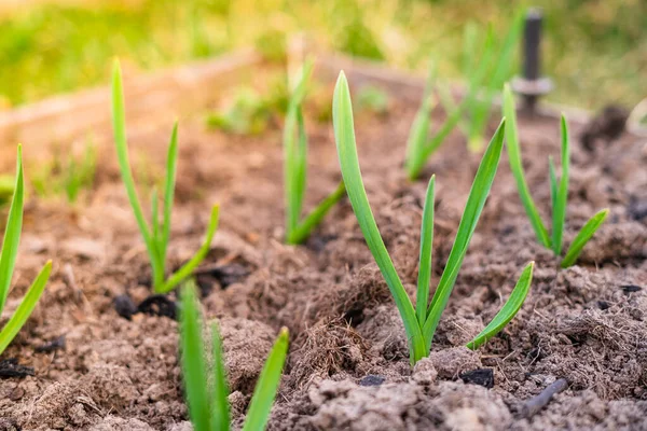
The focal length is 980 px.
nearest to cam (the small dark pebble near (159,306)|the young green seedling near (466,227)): young green seedling
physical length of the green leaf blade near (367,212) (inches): 5.2
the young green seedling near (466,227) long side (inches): 5.3
